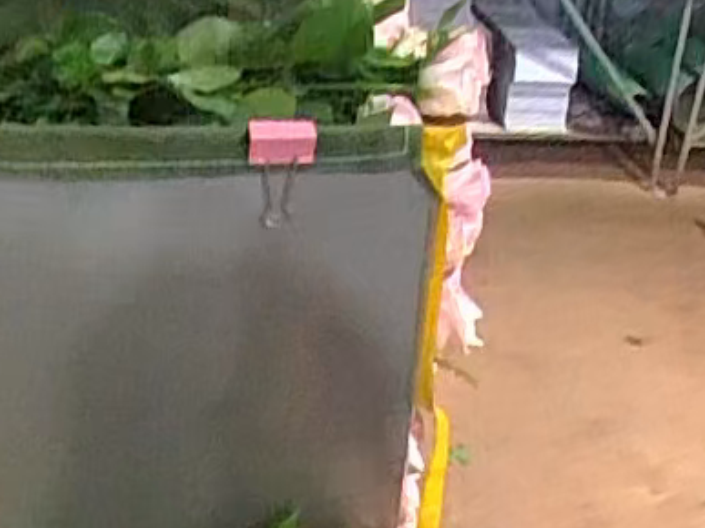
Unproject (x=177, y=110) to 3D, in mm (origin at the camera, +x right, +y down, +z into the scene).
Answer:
(-111, -98, 661)

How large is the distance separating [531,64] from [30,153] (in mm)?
2509

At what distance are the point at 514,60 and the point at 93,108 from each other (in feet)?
7.318

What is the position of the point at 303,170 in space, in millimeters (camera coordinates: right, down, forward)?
(-25, -47, 523)

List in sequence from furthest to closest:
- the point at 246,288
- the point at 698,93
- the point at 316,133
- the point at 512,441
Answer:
1. the point at 698,93
2. the point at 512,441
3. the point at 246,288
4. the point at 316,133

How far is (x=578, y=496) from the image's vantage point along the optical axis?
1961 mm

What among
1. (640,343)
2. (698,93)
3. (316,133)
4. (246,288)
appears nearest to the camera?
(316,133)

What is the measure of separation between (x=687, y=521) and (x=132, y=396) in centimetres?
156.1

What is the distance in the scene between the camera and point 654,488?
1985 mm

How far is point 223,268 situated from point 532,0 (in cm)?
242.3

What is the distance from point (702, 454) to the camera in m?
2.062

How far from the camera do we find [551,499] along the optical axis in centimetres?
195.5

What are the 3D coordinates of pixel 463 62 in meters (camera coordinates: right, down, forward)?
(0.072, -0.131, 0.672)

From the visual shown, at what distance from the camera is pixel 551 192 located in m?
2.849

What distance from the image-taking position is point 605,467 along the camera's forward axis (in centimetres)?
203.7

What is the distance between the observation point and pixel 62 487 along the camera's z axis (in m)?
0.639

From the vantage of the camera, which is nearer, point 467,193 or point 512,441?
point 467,193

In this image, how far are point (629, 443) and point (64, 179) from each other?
5.912ft

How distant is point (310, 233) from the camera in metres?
0.553

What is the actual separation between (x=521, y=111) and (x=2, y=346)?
243.3 centimetres

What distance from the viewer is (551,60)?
2.889 m

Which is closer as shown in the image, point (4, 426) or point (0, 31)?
point (4, 426)

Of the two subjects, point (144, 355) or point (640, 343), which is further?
point (640, 343)
